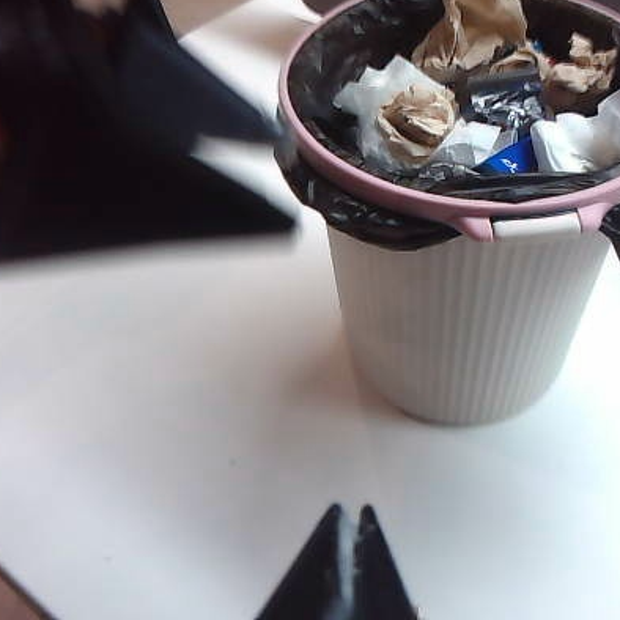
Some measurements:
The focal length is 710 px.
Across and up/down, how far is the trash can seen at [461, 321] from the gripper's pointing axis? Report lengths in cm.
3.3 right; 19.6 down
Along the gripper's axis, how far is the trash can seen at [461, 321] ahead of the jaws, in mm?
293
